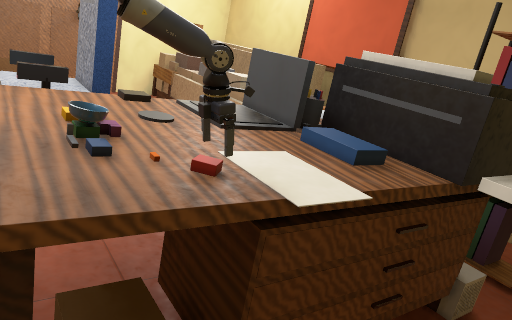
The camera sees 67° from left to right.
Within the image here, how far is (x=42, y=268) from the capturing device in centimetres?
168.7

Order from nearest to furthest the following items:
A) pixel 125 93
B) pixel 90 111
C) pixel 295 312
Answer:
pixel 90 111 → pixel 295 312 → pixel 125 93

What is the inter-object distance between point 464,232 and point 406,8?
265.4cm

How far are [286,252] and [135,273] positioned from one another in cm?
97.7

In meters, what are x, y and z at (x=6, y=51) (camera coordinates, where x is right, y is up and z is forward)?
(-3.058, 1.330, 4.777)

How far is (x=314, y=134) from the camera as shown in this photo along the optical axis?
1557 mm

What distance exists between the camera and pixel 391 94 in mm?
1660

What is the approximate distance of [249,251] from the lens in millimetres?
1043

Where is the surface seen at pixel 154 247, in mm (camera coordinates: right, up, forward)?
(-525, -452, 2016)

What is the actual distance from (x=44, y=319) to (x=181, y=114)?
92.8cm

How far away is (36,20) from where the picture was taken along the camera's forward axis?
4.839 m

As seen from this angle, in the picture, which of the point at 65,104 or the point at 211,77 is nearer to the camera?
the point at 211,77

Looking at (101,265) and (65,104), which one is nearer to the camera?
(65,104)

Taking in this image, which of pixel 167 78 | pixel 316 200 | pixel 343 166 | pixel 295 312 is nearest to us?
pixel 316 200

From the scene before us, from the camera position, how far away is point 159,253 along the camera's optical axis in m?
1.972

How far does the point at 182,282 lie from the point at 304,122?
924 mm

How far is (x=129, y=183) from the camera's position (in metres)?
0.869

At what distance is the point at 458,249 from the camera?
1.769m

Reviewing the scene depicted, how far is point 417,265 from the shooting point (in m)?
1.587

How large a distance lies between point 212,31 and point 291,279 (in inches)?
226.20

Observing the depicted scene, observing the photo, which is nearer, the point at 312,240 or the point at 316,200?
the point at 316,200

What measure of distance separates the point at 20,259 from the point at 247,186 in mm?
510

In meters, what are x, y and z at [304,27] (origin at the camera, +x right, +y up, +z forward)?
(0.597, 1.631, 4.798)
